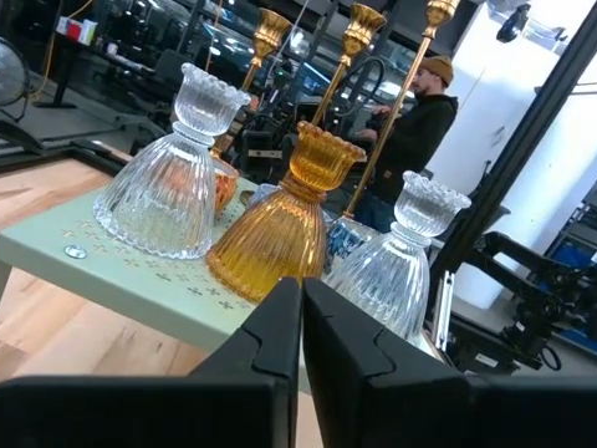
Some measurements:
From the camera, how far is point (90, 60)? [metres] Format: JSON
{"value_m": 4.40}
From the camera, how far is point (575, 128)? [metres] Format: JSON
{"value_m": 3.41}
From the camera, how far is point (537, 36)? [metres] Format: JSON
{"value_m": 4.08}
